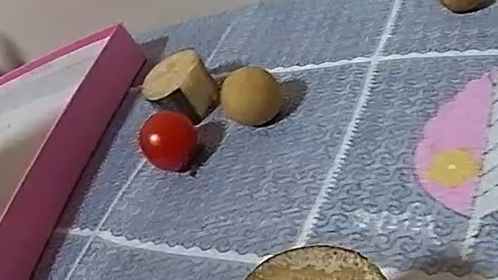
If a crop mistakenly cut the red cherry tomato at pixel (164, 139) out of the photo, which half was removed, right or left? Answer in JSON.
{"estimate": "left"}
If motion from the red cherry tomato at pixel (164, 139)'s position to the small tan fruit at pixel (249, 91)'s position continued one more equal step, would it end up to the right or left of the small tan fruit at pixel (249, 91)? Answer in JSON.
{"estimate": "right"}
